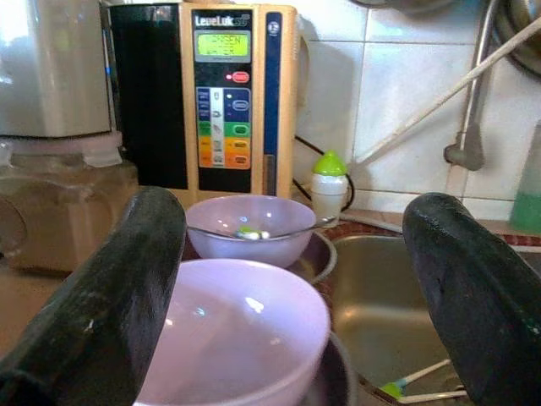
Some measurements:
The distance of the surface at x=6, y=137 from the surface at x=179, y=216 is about twelve inches.
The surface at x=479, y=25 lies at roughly nineteen inches from the camera.
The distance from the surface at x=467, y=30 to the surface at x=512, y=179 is ten inches.
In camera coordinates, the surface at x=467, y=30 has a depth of twenty inches.
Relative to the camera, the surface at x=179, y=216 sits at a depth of four inches.
